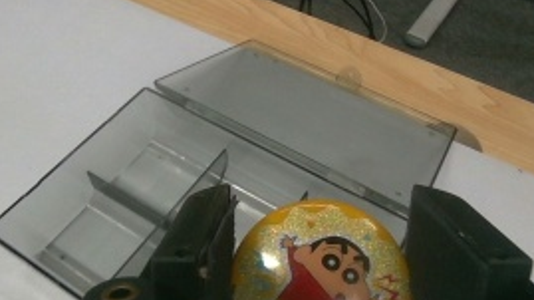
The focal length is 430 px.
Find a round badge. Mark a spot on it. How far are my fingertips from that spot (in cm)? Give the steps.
Where the fingertips would meet: pixel (311, 223), depth ≈ 11.2 cm
Round badge: pixel (320, 275), depth ≈ 8.4 cm
Forward = object depth - fingertip depth = 8.4 - 11.2 = -2.8 cm
Right of the fingertips ≈ 0.0 cm
Down from the fingertips ≈ 0.8 cm
Straight-line distance = sqrt(forward^2 + right^2 + down^2) = sqrt((-2.8)^2 + 0.0^2 + 0.8^2) = 2.9 cm
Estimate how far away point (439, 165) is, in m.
0.299
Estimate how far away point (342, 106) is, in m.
0.331
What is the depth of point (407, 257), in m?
0.097
